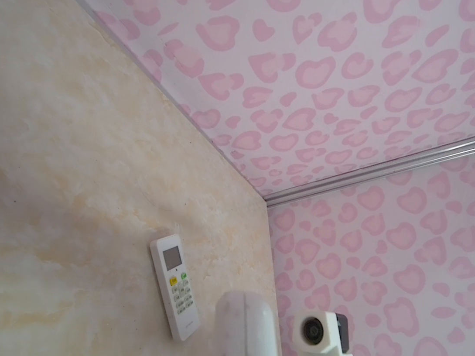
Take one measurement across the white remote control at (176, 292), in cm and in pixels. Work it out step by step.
True size ~ 13.0 cm
Edges: (163, 238), (188, 336)
Size in pixels = sqrt((188 - 163)**2 + (336 - 238)**2) = 101 px
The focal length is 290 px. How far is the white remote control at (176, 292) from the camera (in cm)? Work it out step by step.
Depth = focal length * true size / size in pixels = 290 * 13.0 / 101 = 37.3 cm
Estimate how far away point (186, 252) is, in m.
0.466
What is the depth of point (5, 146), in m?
0.250
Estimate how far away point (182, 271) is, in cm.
41.8
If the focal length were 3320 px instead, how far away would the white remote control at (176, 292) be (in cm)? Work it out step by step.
Depth = focal length * true size / size in pixels = 3320 * 13.0 / 101 = 427.3 cm
